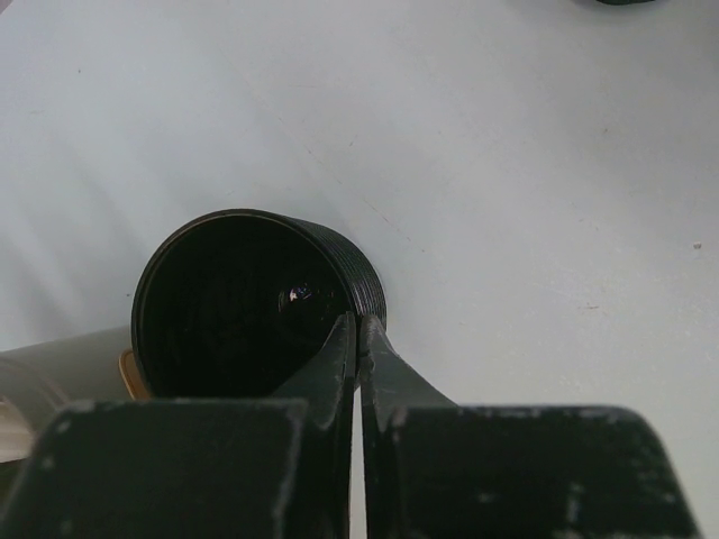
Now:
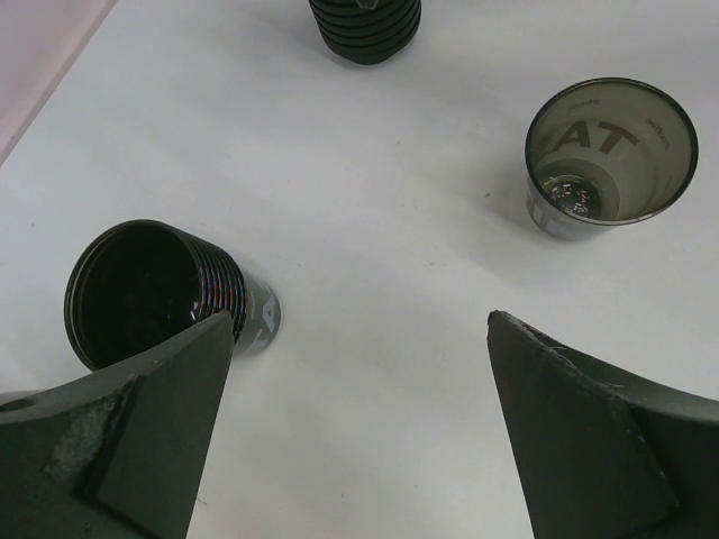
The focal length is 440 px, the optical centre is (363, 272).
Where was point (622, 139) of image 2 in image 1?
out of view
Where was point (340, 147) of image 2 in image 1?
[523, 109]
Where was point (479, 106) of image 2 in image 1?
out of view
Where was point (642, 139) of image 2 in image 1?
out of view
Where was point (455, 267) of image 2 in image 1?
[617, 324]
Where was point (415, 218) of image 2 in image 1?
[589, 243]
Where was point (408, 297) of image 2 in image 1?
[545, 338]
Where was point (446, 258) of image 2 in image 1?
[610, 309]
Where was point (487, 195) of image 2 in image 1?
[695, 248]
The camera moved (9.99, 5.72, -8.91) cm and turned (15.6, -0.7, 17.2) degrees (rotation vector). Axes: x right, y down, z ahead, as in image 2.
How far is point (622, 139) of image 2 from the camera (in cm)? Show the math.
In image 1: out of view, so can't triangulate
Depth by eye ≈ 28.6 cm
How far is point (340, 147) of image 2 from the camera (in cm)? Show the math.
In image 1: (523, 109)
Lens distortion: small
Without the rotation = (523, 109) rotated by (-15.6, 0.7, -17.2) degrees = (483, 196)
Parallax in x = 483 - 340 = 143 px
Pixels from centre = 483 - 363 = 120 px
Depth = (focal length · move right - pixels from centre · move ahead) / parallax = (440 · 9.99 - 120 · (-8.91)) / 143 = (4395.6 - (-1069.2)) / 143 = 5464.8 / 143 = 38.2 cm
